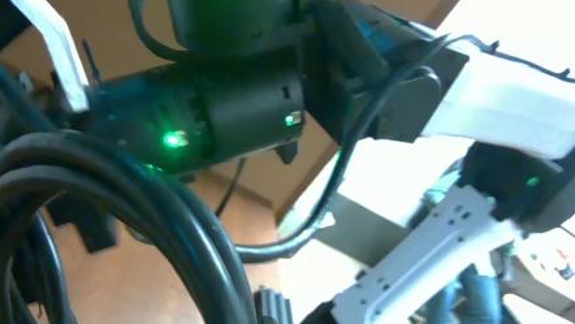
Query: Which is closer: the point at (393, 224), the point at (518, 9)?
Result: the point at (518, 9)
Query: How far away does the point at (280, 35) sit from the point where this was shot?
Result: about 0.19 m
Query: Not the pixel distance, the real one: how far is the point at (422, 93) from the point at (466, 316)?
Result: about 2.40 m
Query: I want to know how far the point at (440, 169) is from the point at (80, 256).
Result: about 2.55 m
